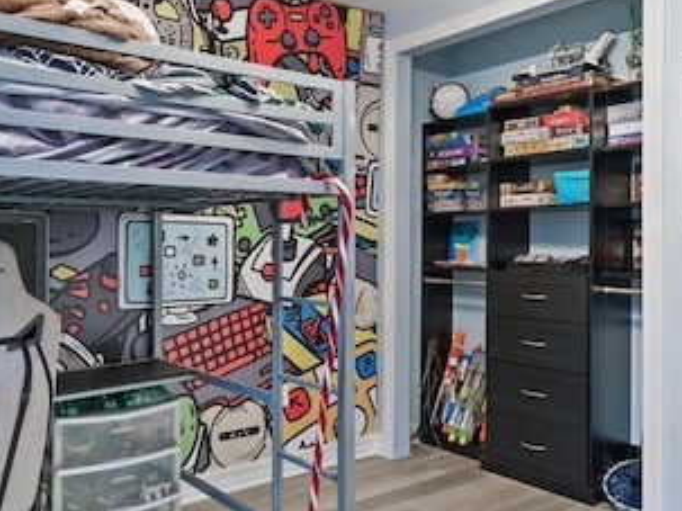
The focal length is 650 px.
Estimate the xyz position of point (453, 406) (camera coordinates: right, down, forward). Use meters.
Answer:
(0.62, 0.85, 3.76)

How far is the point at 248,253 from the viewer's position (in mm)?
3211

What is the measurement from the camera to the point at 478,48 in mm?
3899

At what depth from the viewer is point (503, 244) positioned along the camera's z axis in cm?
349

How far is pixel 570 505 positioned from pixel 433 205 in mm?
1684

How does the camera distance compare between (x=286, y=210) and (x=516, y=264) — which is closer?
(x=286, y=210)

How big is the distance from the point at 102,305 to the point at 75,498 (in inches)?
30.7

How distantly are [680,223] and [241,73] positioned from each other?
5.84 feet

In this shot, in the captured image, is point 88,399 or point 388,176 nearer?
point 88,399

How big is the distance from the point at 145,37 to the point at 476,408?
2.78m

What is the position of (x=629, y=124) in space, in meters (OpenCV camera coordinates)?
(1.27, -0.58, 2.97)

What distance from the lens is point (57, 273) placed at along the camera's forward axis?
260 centimetres

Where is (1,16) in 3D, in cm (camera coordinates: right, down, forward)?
(-74, -52, 136)

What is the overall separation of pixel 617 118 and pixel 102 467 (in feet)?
8.53

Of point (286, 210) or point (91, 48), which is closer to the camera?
point (91, 48)

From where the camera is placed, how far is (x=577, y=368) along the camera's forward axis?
3.06m

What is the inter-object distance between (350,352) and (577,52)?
6.78ft

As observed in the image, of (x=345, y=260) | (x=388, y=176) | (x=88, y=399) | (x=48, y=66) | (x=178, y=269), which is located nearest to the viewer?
(x=48, y=66)

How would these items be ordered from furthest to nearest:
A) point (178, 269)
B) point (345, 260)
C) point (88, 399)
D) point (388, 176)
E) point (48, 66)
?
1. point (388, 176)
2. point (178, 269)
3. point (88, 399)
4. point (345, 260)
5. point (48, 66)

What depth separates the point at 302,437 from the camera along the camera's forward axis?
11.2ft

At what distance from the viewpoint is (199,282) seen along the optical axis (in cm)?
303

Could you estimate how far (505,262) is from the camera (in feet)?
11.5

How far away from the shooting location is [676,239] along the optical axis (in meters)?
2.56
